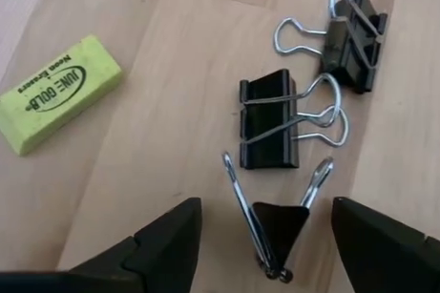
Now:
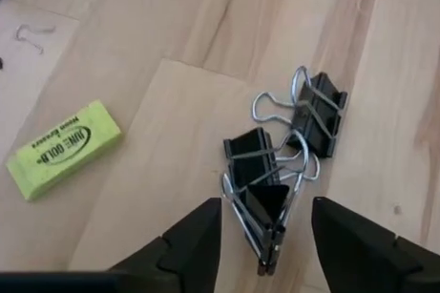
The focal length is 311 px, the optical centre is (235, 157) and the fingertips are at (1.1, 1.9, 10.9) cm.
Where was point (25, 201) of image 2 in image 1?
[16, 156]
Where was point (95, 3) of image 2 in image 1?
out of view
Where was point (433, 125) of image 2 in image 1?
out of view
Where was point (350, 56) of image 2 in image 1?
out of view
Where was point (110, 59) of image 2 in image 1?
out of view
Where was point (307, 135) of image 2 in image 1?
[343, 64]
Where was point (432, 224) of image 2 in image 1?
out of view
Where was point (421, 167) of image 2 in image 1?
out of view
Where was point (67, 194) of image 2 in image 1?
[64, 145]
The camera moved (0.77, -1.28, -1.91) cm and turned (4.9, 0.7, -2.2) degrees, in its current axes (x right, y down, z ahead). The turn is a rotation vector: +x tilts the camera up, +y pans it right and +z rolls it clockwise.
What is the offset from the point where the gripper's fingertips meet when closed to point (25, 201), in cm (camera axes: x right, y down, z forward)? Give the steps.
Match in image 1: (16, 156)
Lens distortion: small
Without the rotation = (16, 156) rotated by (-4.9, -0.7, 2.2) degrees = (9, 174)
Shift in y = 174 − 201 = -27 px
Pixels from centre = 174 − 157 = 17 px
Depth = (focal length × move down − pixels from centre × move ahead) ÷ shift = (311 × (-1.28) − 17 × (-1.91)) ÷ (-27) = (-398.08 − (-32.47)) ÷ (-27) = -365.61 ÷ (-27) = 13.5 cm
Right of the camera = (x − centre x) × depth ÷ focal length = (25 − 235) × 13.5 ÷ 311 = -9.1 cm
Down from the camera = (y − centre y) × depth ÷ focal length = (201 − 157) × 13.5 ÷ 311 = 1.9 cm
Offset = (right, down, depth) − fingertips = (-9.1, 1.9, 13.5) − (1.1, 1.9, 10.9) = (-10.2, 0.0, 2.6) cm
Between the fingers? no
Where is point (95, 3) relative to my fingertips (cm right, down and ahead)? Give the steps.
Match in image 1: out of view, so can't triangulate
Estimated depth ≈ 15.7 cm
Right of the camera ≈ -7.2 cm
Down from the camera ≈ -7.9 cm
Offset = (right, down, depth) − fingertips = (-7.2, -7.9, 15.7) − (1.1, 1.9, 10.9) = (-8.3, -9.8, 4.8) cm
Between the fingers? no
